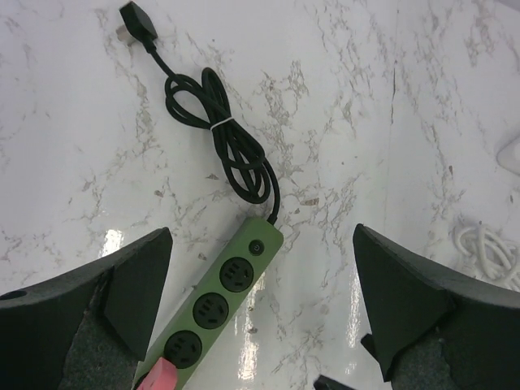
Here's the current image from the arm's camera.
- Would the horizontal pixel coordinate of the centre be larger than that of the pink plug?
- Yes
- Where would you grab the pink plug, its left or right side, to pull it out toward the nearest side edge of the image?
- Left
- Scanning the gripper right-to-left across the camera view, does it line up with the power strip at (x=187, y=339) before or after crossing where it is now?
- After
